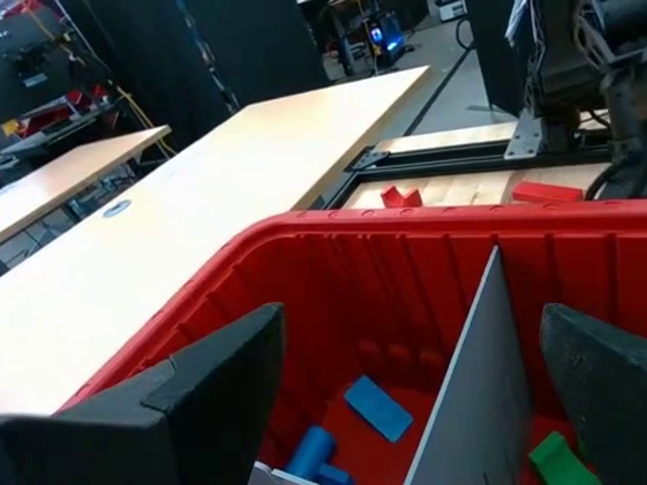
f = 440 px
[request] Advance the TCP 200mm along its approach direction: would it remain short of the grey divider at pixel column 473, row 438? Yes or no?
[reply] No
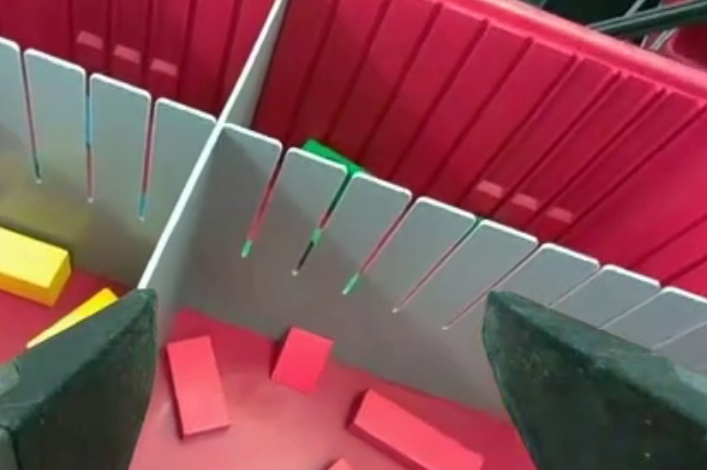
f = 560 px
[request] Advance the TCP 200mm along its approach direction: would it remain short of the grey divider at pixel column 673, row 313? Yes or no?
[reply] No
